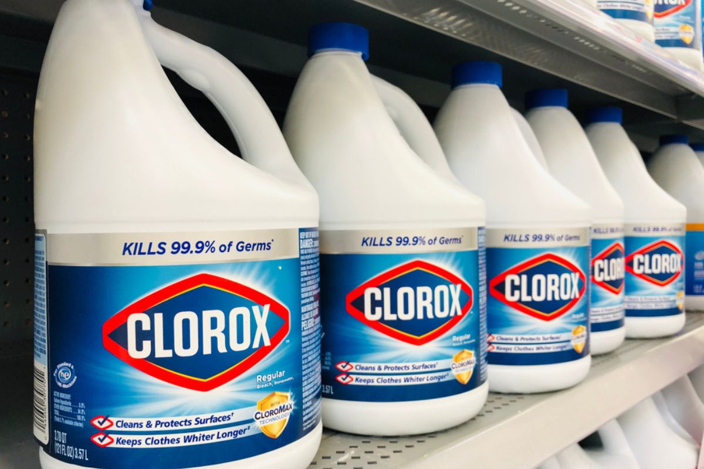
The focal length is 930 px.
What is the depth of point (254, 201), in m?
0.546
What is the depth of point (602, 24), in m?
0.770
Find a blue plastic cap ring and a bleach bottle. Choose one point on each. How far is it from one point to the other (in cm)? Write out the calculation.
Blue plastic cap ring: at (338, 38), depth ~ 66.3 cm
Bleach bottle: at (385, 254), depth ~ 63.2 cm
Offset across the image ~ 15.6 cm
Depth offset = 66.3 - 63.2 = 3.1 cm
Distance = sqrt(offset across the image**2 + depth offset**2) = sqrt(15.6**2 + 3.1**2) = 15.9 cm
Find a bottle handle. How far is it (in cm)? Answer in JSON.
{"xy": [226, 97], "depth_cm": 60.5}
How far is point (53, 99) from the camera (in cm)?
54.7
